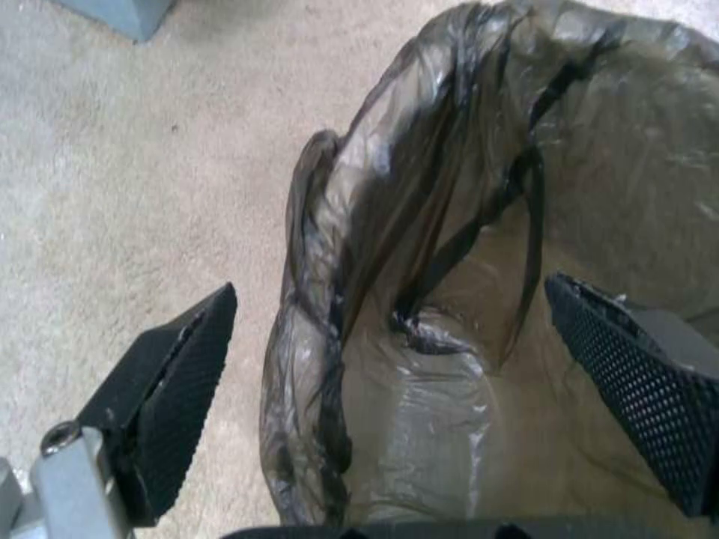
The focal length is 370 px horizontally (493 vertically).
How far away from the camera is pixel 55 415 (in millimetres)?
317

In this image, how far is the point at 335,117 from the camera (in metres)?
0.46

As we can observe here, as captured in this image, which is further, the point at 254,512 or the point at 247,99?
the point at 247,99

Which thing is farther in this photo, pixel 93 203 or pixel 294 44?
pixel 294 44

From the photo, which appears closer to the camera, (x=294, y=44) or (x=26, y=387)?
(x=26, y=387)

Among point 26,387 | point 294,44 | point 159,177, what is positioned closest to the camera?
point 26,387

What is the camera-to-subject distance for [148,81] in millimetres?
416

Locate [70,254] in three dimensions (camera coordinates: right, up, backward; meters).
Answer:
(-0.279, 0.012, -0.354)

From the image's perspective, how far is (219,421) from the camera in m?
0.34

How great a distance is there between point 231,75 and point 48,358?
291mm

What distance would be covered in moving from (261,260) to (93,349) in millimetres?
165

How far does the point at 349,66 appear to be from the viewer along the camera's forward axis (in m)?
0.48

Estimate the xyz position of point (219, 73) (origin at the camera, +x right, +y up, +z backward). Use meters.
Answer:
(-0.166, 0.179, -0.438)

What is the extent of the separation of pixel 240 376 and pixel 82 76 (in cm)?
30.9

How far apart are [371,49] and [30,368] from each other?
0.46m

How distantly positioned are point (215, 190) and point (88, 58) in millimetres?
185

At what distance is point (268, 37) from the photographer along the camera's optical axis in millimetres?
467

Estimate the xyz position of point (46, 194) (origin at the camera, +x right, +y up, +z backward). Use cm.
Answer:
(-31.2, 5.8, -36.4)

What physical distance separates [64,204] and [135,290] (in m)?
0.10

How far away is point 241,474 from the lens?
33.3 centimetres

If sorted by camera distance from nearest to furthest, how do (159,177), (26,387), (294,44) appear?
(26,387) → (159,177) → (294,44)

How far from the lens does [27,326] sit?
33.1 centimetres

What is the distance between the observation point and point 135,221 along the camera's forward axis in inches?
14.74
